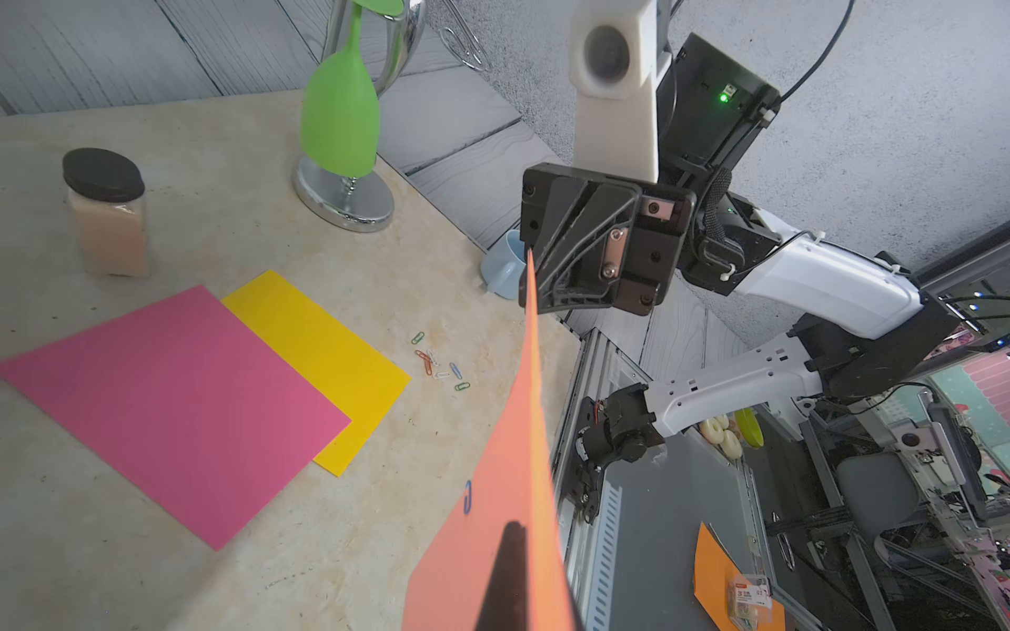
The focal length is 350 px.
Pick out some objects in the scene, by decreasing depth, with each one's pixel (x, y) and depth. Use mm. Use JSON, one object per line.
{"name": "gray chair", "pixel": [880, 495], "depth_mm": 1453}
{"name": "chrome metal stand", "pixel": [365, 204], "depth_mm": 552}
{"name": "yellow paper sheet", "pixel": [353, 375], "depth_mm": 422}
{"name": "pink paper sheet", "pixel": [175, 394], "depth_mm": 316}
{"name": "jar with black lid", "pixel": [105, 191], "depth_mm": 277}

